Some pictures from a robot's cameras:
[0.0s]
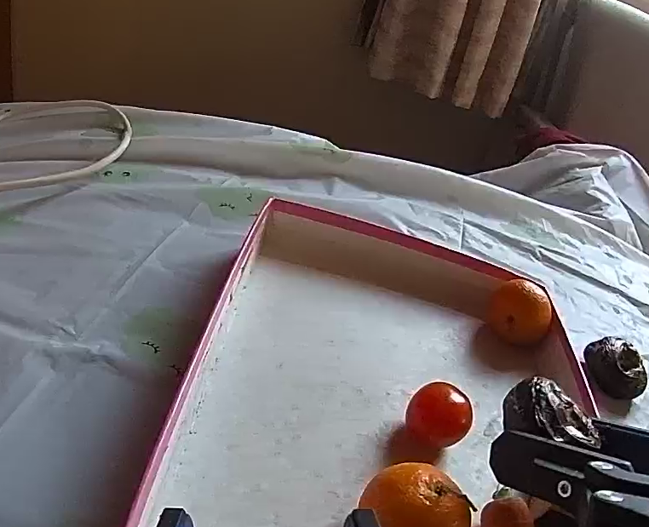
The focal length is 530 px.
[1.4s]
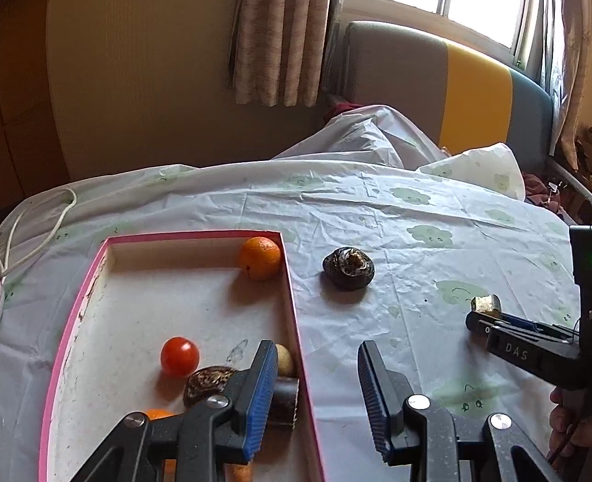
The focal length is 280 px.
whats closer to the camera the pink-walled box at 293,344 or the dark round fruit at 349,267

The pink-walled box.

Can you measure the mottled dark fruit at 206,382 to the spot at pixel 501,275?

About 35.4 centimetres.

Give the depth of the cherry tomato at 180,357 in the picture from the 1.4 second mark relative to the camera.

About 17.0 centimetres.

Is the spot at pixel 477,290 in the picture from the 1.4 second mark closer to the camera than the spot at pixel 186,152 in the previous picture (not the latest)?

Yep.

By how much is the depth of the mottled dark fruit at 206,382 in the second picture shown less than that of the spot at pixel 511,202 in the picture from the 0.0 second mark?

32.5 centimetres.

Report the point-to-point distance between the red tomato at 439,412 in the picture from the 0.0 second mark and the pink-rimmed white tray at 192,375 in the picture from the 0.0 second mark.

About 10.4 centimetres.

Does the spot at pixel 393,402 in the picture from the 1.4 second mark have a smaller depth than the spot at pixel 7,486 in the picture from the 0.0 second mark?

Yep.

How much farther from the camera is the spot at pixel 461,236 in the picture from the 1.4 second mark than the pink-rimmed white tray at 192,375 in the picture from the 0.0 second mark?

16.2 centimetres.

